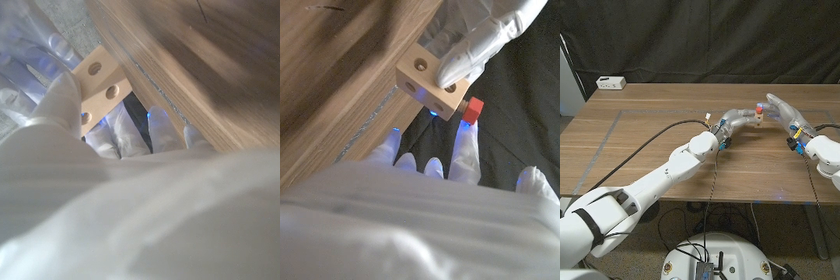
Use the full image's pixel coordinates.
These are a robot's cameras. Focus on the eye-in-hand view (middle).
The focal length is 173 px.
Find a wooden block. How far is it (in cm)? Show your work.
Position in the image: (431, 80)
Endpoints: (400, 59), (459, 102)
Size in the image = sqrt((459 - 400)^2 + (102 - 59)^2) = 73 px
Physical size ≈ 5.2 cm
Depth = focal length * physical size / size in the image = 173 * 5.2 / 73 = 12.3 cm
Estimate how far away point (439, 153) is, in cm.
60.7
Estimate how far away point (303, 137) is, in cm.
21.3
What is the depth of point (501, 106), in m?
0.687
